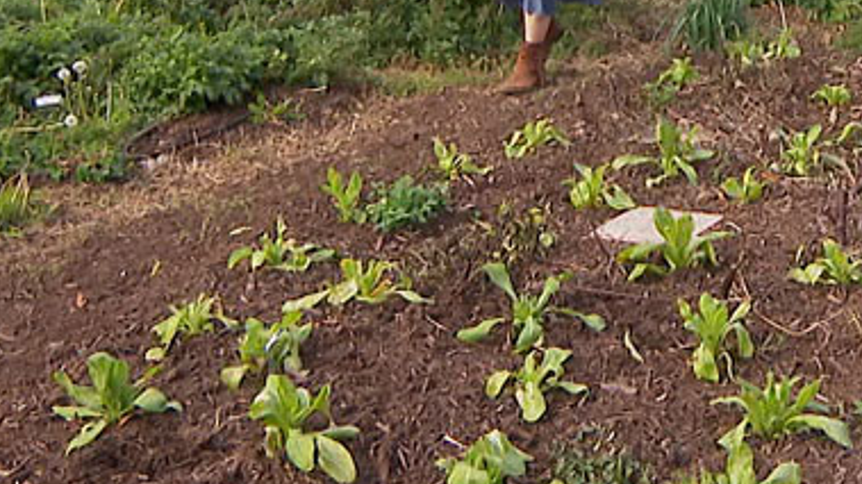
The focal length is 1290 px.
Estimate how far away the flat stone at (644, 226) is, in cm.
360.2
